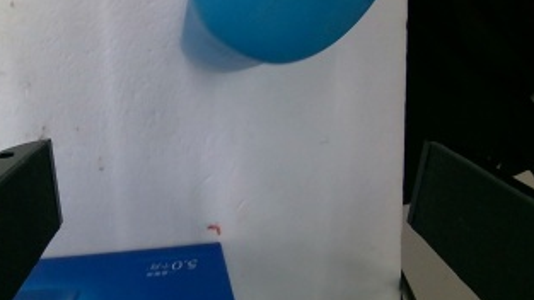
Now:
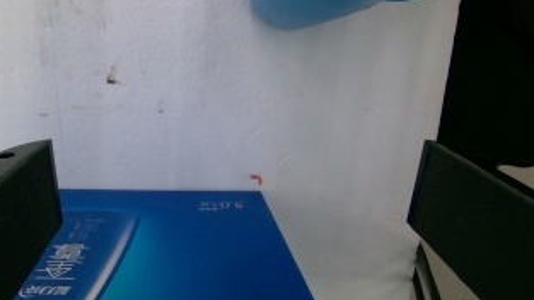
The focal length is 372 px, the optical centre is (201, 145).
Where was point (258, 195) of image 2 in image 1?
[216, 247]
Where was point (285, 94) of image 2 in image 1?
[233, 136]
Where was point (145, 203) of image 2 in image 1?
[91, 272]
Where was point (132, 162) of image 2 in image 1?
[77, 225]
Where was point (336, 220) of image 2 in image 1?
[307, 263]
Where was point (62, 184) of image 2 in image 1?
hidden
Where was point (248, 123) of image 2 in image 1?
[197, 171]
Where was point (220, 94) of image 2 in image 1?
[163, 144]
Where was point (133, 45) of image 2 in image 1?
[63, 102]
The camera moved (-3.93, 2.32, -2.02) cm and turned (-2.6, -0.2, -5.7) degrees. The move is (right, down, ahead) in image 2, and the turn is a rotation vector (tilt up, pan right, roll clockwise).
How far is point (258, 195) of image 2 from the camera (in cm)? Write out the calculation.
In image 1: (216, 247)
Lens distortion: small
Corrected for the turn = (216, 247) rotated by (2.6, 0.2, 5.7) degrees = (208, 230)
Shift in x = 208 − 258 = -50 px
Pixels from centre = 208 − 201 = 7 px
Depth = (focal length × move right − pixels from centre × move ahead) ÷ shift = (372 × (-3.93) − 7 × (-2.02)) ÷ (-50) = (-1461.96 − (-14.14)) ÷ (-50) = -1447.82 ÷ (-50) = 29.0 cm
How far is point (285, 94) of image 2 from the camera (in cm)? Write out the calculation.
In image 1: (233, 136)
Lens distortion: small
Corrected for the turn = (233, 136) rotated by (2.6, 0.2, 5.7) degrees = (236, 122)
Shift in x = 236 − 285 = -49 px
Pixels from centre = 236 − 201 = 35 px
Depth = (focal length × move right − pixels from centre × move ahead) ÷ shift = (372 × (-3.93) − 35 × (-2.02)) ÷ (-49) = (-1461.96 − (-70.7)) ÷ (-49) = -1391.26 ÷ (-49) = 28.4 cm
